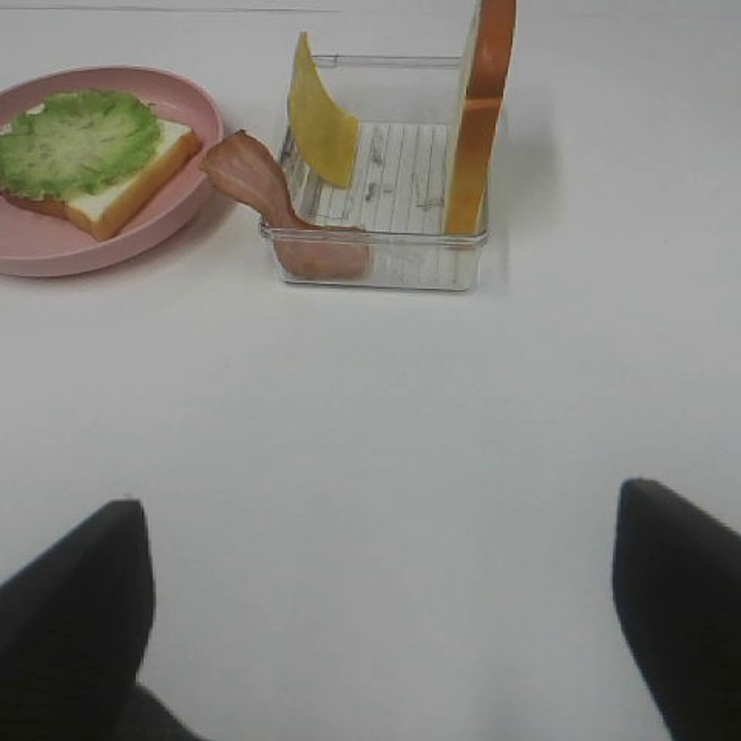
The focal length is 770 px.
So is the bread near (491, 31) left of the fingers, or right of them?
Answer: right
How far ahead, along the approach direction, is the bread near (491, 31) from the gripper fingers?
Answer: Around 12.9 inches to go.
